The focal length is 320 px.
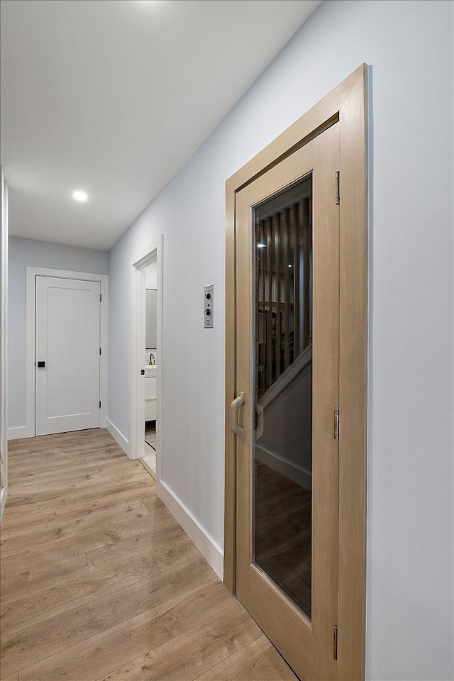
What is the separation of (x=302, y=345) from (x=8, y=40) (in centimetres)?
175

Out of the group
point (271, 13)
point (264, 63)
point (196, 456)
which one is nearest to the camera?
point (271, 13)

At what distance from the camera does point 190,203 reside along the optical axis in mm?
2211

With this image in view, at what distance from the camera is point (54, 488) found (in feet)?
9.37

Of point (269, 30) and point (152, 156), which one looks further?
point (152, 156)

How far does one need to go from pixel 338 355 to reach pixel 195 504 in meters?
1.57

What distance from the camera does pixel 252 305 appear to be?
156cm

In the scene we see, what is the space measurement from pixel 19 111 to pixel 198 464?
2.30 meters

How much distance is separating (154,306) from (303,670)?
4.27m

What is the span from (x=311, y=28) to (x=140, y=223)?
8.00 ft

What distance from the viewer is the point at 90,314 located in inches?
184

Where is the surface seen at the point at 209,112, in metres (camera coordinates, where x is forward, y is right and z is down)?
(1.76, -0.10, -1.25)

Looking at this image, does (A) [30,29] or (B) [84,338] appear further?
(B) [84,338]

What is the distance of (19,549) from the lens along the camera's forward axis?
2.04 meters

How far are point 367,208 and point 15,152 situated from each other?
2.40 m

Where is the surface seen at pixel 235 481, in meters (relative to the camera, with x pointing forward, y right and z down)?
(1.65, 0.05, 0.72)

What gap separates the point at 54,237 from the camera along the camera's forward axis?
4.16 metres

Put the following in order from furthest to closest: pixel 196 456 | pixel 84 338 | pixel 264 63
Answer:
pixel 84 338 → pixel 196 456 → pixel 264 63

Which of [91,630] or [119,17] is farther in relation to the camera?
[91,630]

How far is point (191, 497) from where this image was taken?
218cm

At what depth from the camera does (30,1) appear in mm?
1161

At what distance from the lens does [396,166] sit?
90 cm

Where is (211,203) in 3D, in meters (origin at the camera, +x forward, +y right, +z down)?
(1.93, -0.09, -0.82)
